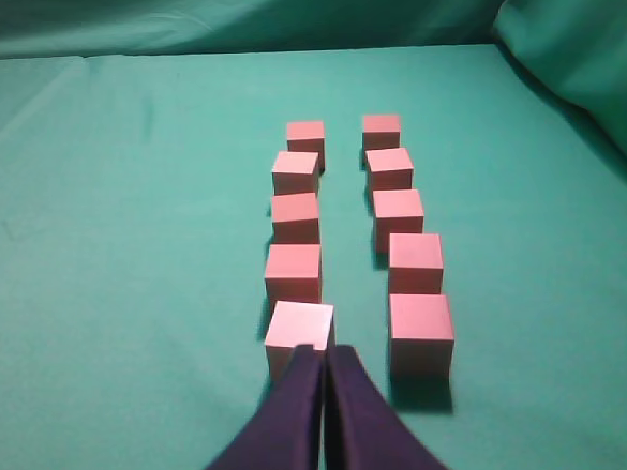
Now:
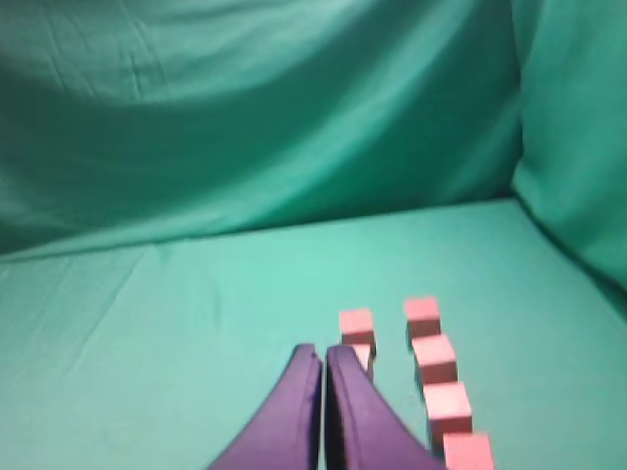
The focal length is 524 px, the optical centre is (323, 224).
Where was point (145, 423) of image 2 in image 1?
[50, 214]
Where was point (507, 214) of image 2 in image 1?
[485, 56]
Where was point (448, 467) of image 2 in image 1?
[392, 257]
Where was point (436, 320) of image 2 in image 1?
[396, 133]
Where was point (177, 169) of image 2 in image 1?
out of view
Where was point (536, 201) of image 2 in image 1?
[519, 38]
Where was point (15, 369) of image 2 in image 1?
out of view
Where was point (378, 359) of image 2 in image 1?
[327, 173]
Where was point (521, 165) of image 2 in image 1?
[507, 3]
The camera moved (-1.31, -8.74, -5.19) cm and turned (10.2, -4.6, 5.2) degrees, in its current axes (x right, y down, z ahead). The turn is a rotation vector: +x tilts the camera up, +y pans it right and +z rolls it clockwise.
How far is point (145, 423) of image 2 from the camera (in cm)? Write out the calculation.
Match in image 1: (50, 214)
Lens distortion: small
Corrected for the turn = (50, 214) rotated by (-10.2, 4.6, -5.2) degrees = (102, 329)
Parallax in y = 329 - 423 = -94 px
Pixels from centre = 329 - 224 = 105 px
Depth = (focal length * move down - pixels from centre * move ahead) / parallax = (524 * (-8.74) - 105 * (-5.19)) / (-94) = (-4579.76 - (-544.95)) / (-94) = -4034.81 / (-94) = 42.9 cm
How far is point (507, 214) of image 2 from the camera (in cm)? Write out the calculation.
Match in image 1: (485, 56)
Lens distortion: small
Corrected for the turn = (485, 56) rotated by (-10.2, 4.6, -5.2) degrees = (513, 136)
Parallax in y = 136 - 214 = -78 px
Pixels from centre = 136 - 224 = -88 px
Depth = (focal length * move down - pixels from centre * move ahead) / parallax = (524 * (-8.74) - (-88) * (-5.19)) / (-78) = (-4579.76 - 456.72) / (-78) = -5036.48 / (-78) = 64.6 cm
